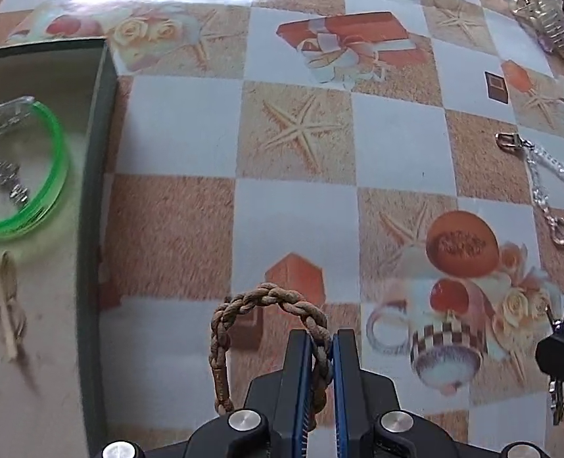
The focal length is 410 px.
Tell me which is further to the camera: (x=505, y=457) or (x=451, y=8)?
(x=451, y=8)

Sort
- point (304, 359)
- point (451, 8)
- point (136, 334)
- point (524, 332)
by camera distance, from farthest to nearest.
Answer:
1. point (451, 8)
2. point (524, 332)
3. point (136, 334)
4. point (304, 359)

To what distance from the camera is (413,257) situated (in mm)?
218

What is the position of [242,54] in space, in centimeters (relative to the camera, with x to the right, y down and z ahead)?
(-2.6, -10.8, 23.6)

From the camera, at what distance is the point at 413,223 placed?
0.732 ft

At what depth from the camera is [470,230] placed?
22.9 centimetres

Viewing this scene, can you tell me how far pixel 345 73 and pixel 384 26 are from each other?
0.061 meters

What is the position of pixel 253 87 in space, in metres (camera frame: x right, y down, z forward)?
(-0.018, -0.084, 0.230)

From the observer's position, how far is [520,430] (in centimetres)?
20.0

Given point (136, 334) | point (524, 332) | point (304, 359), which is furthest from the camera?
point (524, 332)

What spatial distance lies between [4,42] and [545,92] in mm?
422

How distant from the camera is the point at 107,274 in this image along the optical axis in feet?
0.624

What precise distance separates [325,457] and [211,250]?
121 mm

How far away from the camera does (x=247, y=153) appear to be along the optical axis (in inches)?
8.60

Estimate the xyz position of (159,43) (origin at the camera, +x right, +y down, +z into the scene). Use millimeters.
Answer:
(-79, -116, 229)

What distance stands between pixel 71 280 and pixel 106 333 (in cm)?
3.1

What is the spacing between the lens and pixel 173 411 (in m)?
0.178

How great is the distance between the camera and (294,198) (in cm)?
21.6

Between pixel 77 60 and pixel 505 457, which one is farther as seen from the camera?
pixel 77 60

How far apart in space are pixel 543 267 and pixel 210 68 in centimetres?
25.2

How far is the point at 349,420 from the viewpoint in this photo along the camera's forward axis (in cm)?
7.8

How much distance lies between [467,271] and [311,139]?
0.120 m

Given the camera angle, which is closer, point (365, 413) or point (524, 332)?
point (365, 413)
